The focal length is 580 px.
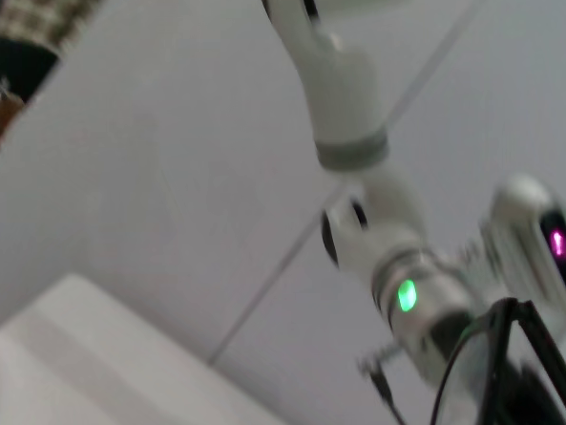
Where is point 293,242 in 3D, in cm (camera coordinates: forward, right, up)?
(75.5, 1.4, -3.9)

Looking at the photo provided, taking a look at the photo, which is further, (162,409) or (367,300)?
(367,300)

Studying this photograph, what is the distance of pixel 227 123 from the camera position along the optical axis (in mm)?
727

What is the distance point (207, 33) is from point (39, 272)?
0.363 meters

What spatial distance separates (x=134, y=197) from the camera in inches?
28.73

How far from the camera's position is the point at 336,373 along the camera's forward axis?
784mm

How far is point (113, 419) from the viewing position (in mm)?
494

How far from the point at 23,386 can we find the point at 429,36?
0.596 m

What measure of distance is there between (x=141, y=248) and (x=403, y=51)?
16.38 inches

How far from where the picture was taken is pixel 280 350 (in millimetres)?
774

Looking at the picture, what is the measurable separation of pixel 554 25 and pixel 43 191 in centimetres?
67.7

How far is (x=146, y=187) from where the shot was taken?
72.9 centimetres

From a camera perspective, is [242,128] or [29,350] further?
[242,128]

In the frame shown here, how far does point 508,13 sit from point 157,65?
44.7 cm

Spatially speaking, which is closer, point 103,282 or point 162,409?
point 162,409

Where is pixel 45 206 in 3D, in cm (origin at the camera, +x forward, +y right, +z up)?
(72.2, -29.4, 0.7)

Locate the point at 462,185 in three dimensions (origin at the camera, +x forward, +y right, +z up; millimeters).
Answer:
(765, 237, 35)

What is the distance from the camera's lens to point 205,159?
0.731 m

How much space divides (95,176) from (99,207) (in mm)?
40

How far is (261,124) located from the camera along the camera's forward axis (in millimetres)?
731

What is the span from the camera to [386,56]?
28.83 inches
